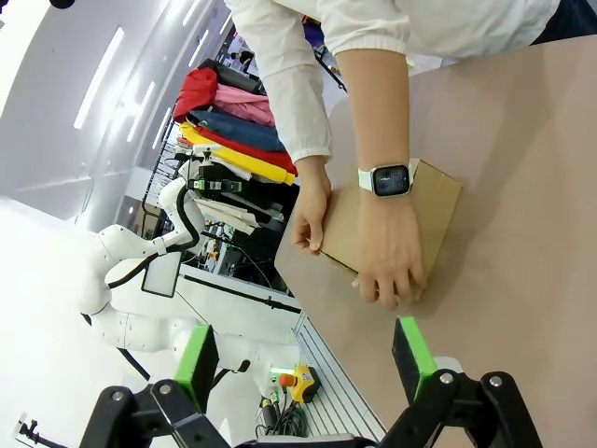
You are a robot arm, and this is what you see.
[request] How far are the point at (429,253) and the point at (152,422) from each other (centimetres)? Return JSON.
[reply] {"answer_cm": 42.5}
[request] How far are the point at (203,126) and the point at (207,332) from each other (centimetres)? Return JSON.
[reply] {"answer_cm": 198.4}
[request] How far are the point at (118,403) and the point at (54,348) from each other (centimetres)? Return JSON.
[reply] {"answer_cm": 218.2}
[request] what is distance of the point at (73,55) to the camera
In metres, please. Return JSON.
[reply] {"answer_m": 2.096}
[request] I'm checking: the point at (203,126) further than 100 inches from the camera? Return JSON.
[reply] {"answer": false}
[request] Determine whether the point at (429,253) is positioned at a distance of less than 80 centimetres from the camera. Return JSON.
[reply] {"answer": true}
